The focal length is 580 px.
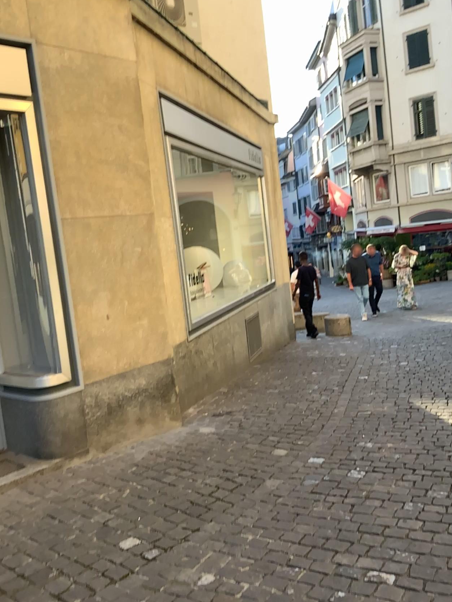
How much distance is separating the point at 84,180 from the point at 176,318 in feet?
4.54

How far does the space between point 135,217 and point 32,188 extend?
2.74ft

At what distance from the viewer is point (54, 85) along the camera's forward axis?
3952 millimetres

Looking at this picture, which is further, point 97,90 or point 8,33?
point 97,90

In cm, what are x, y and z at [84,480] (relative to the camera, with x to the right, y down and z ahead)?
(-90, 114, 368)

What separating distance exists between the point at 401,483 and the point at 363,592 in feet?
3.77

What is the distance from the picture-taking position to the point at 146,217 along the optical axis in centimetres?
462

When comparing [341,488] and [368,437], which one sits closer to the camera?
[341,488]

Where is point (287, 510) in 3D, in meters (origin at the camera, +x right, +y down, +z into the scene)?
(0.33, 1.11, 3.10)

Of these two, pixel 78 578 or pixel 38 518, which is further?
pixel 38 518

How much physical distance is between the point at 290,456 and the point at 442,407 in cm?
167

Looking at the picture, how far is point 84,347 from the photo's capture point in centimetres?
415

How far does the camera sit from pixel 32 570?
264cm

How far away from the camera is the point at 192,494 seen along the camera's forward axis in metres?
3.40

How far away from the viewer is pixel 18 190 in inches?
166

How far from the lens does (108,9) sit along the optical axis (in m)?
4.36

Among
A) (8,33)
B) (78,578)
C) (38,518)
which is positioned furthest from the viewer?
(8,33)

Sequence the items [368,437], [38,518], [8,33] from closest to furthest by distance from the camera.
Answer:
[38,518]
[8,33]
[368,437]

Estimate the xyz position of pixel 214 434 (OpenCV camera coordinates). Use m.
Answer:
(-0.09, 1.04, 4.52)

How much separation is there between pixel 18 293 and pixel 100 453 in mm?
1334

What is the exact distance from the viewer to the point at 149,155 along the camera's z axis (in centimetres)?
466

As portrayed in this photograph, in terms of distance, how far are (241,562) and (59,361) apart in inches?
80.9

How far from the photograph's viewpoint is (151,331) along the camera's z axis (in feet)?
15.3
